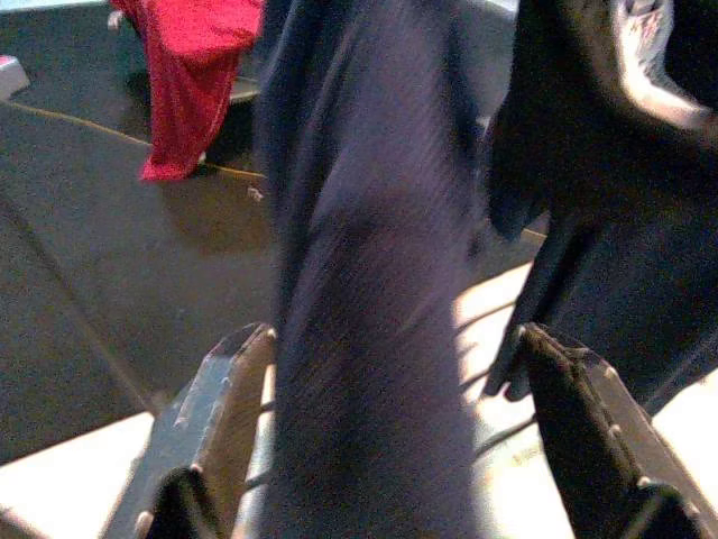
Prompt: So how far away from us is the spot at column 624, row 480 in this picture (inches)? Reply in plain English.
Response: I'd estimate 2.6 inches.

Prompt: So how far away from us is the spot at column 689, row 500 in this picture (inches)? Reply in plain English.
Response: I'd estimate 2.5 inches.

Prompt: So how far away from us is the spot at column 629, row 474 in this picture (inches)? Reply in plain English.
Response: I'd estimate 2.6 inches.

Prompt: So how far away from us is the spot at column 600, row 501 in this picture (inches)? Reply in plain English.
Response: I'd estimate 2.8 inches.

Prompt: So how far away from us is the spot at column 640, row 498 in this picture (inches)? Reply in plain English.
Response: I'd estimate 2.5 inches.

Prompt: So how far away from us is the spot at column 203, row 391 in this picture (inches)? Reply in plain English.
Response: I'd estimate 3.1 inches.

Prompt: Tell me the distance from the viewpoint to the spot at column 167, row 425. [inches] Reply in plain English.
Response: The spot at column 167, row 425 sits about 2.9 inches away.

